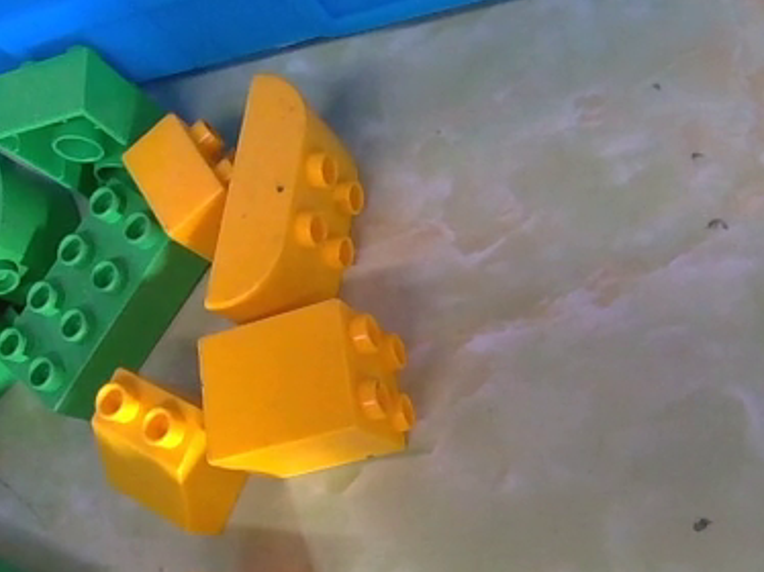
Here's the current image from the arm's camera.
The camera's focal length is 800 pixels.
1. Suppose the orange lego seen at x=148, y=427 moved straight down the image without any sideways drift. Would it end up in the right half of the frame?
No
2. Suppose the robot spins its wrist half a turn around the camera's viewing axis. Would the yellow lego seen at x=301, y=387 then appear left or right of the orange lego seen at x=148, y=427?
Left
